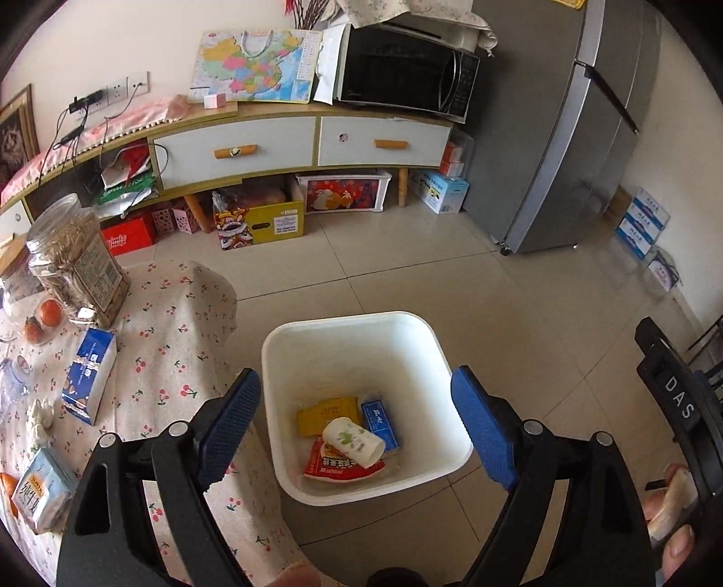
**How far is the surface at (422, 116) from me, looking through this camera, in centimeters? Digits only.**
77.7

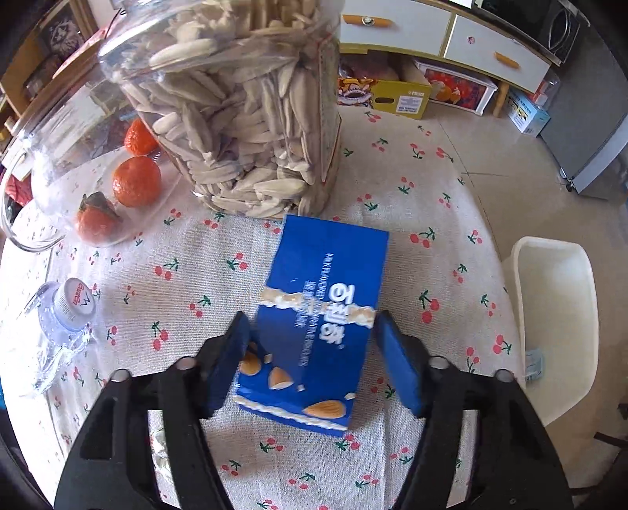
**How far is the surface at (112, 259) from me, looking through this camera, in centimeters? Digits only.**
13.3

